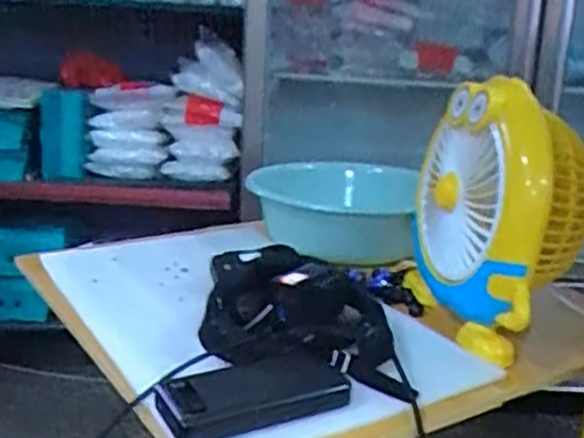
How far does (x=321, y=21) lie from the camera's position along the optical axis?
1.50 metres

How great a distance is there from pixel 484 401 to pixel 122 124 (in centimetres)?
104.9

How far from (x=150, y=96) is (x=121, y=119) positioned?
89 millimetres

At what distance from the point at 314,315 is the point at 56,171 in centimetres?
103.9

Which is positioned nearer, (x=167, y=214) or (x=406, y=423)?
(x=406, y=423)

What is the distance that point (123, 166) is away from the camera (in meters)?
1.54

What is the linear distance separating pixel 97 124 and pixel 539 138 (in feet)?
3.35

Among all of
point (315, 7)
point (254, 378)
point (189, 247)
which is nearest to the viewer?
point (254, 378)

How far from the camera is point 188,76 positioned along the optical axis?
5.007 feet

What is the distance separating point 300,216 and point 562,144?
397mm

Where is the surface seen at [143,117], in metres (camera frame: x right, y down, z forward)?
(-0.303, -0.207, 1.482)

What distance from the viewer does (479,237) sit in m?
0.72

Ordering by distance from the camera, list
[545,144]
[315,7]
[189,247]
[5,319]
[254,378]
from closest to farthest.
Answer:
1. [254,378]
2. [545,144]
3. [189,247]
4. [315,7]
5. [5,319]

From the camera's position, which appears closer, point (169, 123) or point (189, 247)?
point (189, 247)

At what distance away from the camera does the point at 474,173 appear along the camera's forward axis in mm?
736

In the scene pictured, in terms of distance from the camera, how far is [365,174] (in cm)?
109.0

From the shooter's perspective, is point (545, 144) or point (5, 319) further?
point (5, 319)

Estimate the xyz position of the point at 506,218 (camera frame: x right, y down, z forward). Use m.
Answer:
(0.200, 0.000, 0.689)

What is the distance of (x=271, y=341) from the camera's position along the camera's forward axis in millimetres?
692

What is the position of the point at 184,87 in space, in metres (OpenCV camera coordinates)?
(-0.225, -0.275, 1.525)

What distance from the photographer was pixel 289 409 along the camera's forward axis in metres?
0.61

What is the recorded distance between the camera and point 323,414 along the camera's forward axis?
61.2 cm

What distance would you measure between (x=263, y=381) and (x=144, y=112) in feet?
3.12
